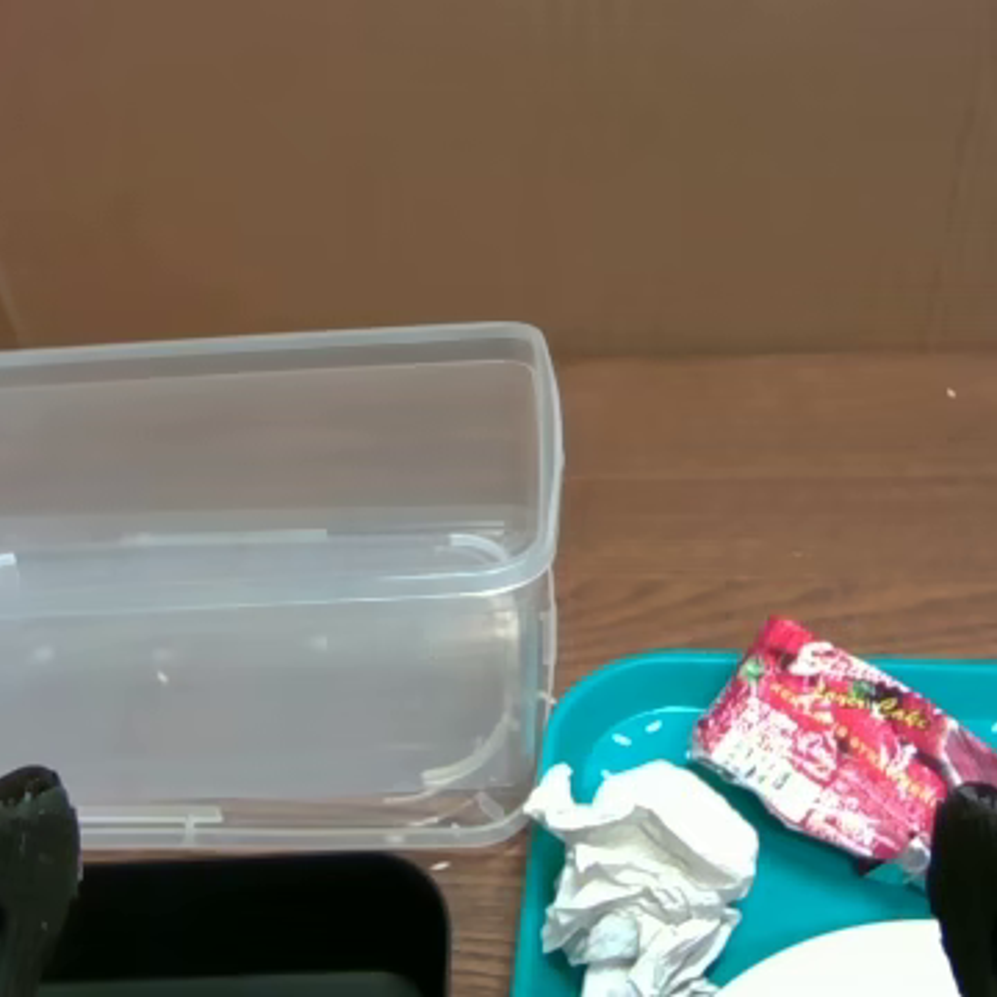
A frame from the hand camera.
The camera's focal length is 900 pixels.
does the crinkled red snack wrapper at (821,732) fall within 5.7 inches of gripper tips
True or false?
False.

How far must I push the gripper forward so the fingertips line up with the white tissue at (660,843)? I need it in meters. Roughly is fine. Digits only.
0.11

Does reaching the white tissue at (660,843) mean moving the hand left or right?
right

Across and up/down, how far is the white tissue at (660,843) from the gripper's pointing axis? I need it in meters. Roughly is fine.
0.04 right / 0.12 down

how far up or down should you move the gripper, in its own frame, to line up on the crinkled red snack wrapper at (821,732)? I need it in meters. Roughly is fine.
0.12 down

